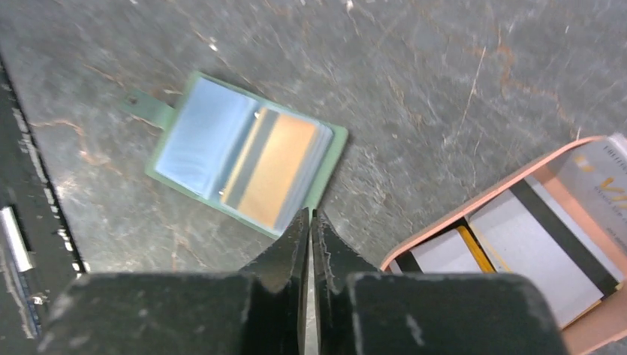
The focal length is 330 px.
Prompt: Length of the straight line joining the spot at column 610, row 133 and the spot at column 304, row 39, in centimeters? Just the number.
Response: 24.2

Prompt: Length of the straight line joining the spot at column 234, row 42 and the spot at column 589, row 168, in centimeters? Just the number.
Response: 28.7

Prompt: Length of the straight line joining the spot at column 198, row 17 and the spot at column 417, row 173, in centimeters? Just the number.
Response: 25.0

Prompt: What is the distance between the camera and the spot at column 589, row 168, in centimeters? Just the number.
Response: 19.6

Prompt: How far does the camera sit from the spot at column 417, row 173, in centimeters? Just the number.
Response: 25.0

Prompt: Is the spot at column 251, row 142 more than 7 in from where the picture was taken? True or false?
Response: True

